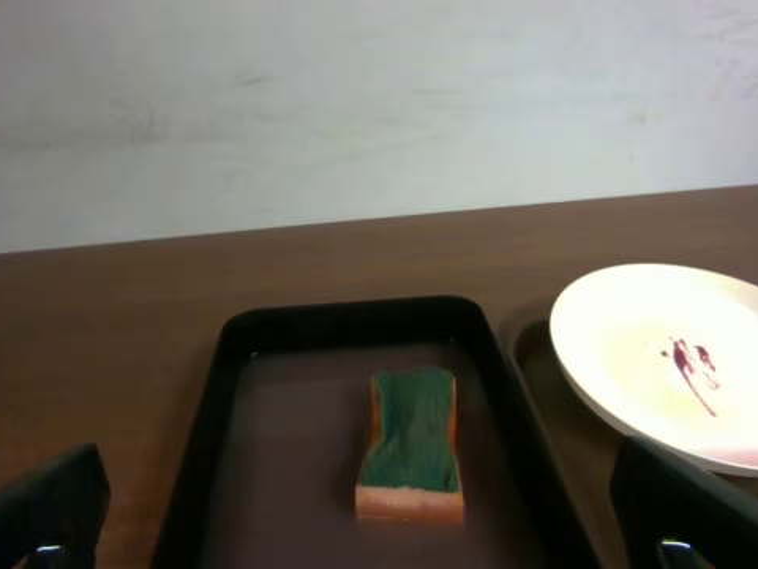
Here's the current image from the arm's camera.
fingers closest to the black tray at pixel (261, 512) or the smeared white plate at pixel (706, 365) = black tray
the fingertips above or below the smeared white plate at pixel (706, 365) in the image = below
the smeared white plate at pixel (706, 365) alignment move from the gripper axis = 23.4 cm to the right and 12.9 cm down
